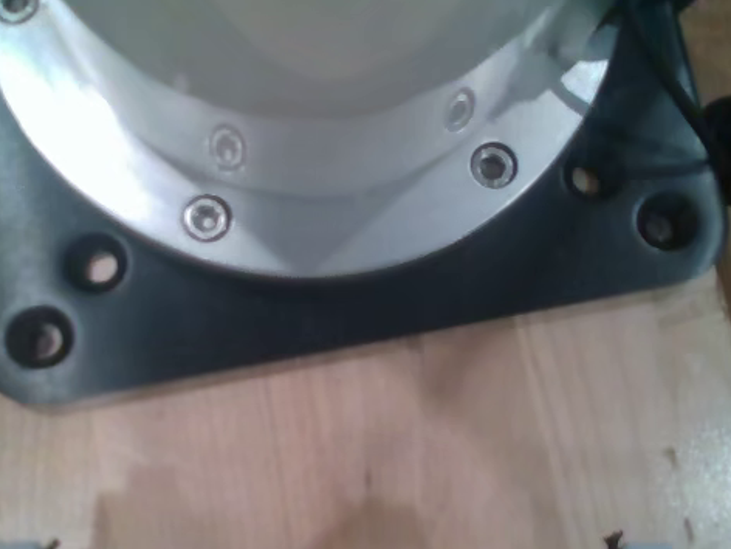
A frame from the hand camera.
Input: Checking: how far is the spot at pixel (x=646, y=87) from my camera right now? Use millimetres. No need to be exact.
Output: About 193 mm.
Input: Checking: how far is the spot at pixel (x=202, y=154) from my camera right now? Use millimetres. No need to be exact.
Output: About 167 mm.
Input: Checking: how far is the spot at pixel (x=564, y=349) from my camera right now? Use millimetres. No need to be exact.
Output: About 187 mm.
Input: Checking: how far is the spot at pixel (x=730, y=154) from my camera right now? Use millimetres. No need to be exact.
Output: About 190 mm.
